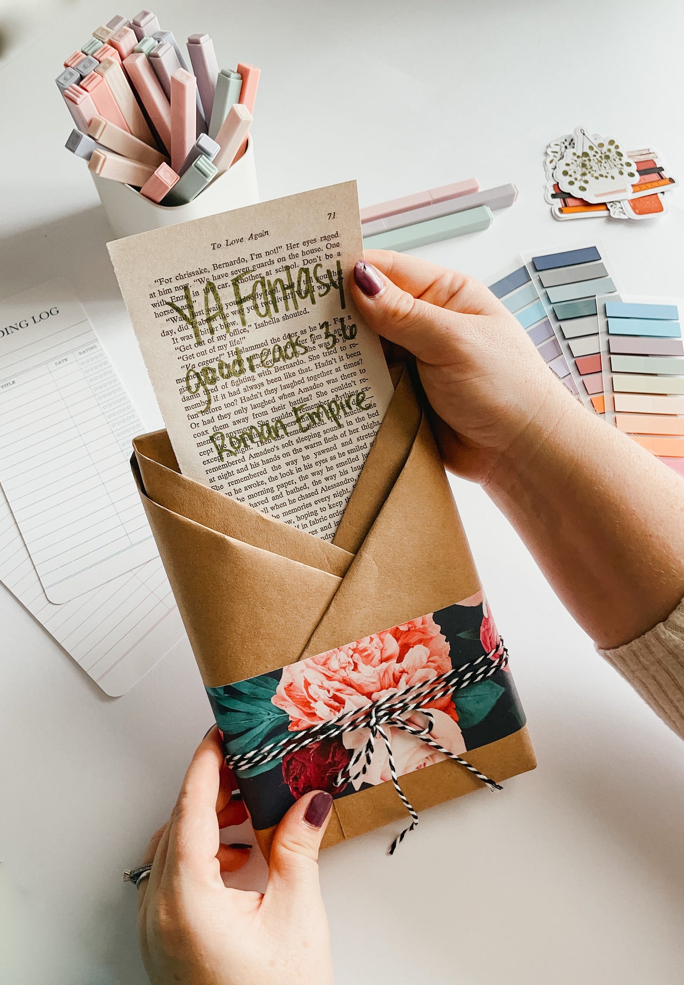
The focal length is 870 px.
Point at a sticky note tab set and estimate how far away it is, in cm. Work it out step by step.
Position in the image: (562, 312)
Edges: (544, 253), (593, 409)
Apparent size = √((593 − 544)² + (409 − 253)²) = 164 px
Actual size ≈ 9.4 cm
Depth = focal length × actual size / apparent size = 870 × 9.4 / 164 = 49.9 cm
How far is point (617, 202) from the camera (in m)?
0.526
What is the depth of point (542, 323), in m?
0.492
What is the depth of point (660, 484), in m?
0.375
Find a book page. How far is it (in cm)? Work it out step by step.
Position in the image: (262, 350)
Edges: (224, 214), (313, 533)
Apparent size = √((313 − 224)² + (533 − 214)²) = 331 px
Actual size ≈ 12.9 cm
Depth = focal length × actual size / apparent size = 870 × 12.9 / 331 = 33.9 cm
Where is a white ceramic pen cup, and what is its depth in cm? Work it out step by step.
Position in the image: (161, 216)
Edges: (107, 214), (255, 182)
Apparent size = √((255 − 107)² + (214 − 182)²) = 151 px
Actual size ≈ 7.7 cm
Depth = focal length × actual size / apparent size = 870 × 7.7 / 151 = 44.4 cm
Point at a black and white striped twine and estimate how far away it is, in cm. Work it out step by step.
Position in the image: (376, 728)
Edges: (232, 767), (508, 661)
Apparent size = √((508 − 232)² + (767 − 661)²) = 296 px
Actual size ≈ 12.2 cm
Depth = focal length × actual size / apparent size = 870 × 12.2 / 296 = 35.9 cm
